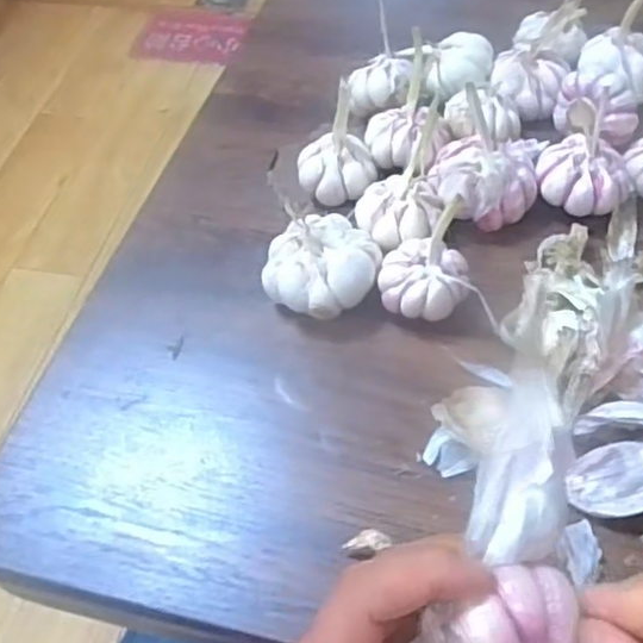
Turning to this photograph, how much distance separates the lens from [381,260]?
0.428 m

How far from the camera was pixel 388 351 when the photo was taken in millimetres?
423

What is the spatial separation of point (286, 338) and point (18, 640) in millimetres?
826

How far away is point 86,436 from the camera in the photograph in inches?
16.38

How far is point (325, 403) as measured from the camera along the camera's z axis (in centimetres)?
41.1

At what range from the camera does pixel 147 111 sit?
5.539ft

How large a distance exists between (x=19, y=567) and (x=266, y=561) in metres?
0.115

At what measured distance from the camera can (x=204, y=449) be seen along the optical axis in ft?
1.318

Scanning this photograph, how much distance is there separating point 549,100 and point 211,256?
0.249m

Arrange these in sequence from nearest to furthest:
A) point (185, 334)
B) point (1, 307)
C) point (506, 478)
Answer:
1. point (506, 478)
2. point (185, 334)
3. point (1, 307)

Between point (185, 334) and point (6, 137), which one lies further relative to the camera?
point (6, 137)

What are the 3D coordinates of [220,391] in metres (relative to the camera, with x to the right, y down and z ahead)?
(-0.053, 0.037, 0.422)

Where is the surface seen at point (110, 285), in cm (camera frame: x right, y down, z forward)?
(-12.7, -2.3, 47.4)

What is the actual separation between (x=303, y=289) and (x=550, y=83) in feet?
0.757

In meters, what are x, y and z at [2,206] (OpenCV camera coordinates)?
(-0.643, -0.237, 1.590)

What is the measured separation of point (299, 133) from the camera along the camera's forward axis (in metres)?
0.531

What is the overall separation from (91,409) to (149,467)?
0.052 metres

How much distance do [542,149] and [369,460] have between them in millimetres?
226

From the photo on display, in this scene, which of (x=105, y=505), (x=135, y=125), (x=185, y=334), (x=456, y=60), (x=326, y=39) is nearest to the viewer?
(x=105, y=505)

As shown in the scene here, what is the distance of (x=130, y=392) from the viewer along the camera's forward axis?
0.427m

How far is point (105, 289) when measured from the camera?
0.472m

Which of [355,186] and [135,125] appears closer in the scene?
[355,186]
